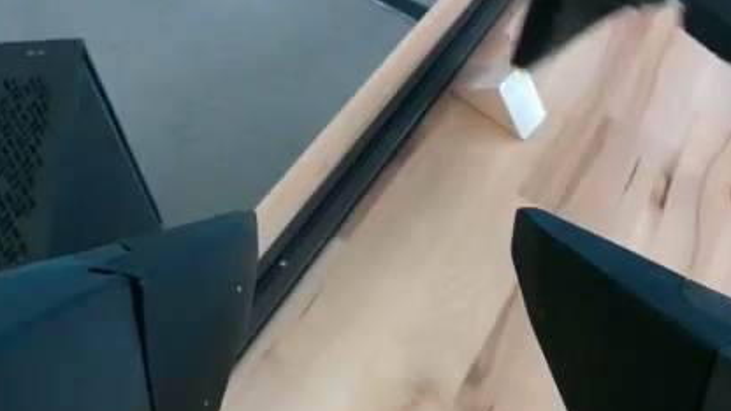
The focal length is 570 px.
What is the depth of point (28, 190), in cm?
62.1
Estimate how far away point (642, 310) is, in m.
0.07
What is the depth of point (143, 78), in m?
1.45
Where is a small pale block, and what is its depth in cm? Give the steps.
Position in the image: (496, 88)
Opposite edges: (475, 71), (542, 121)
Apparent size = sqrt((542 - 475)^2 + (121 - 71)^2) = 84 px
Physical size: about 5.5 cm
Depth = focal length * physical size / apparent size = 570 * 5.5 / 84 = 37.3 cm
